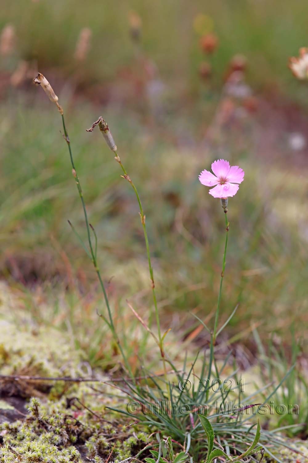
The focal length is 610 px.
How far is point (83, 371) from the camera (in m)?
0.420
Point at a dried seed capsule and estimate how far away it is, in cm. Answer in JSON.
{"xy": [46, 87], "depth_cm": 31.5}
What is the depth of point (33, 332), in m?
0.445
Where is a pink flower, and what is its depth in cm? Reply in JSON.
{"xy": [222, 178], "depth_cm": 31.4}
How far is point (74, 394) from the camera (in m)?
0.391
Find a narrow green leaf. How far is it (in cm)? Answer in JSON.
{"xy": [80, 239], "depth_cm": 34.2}
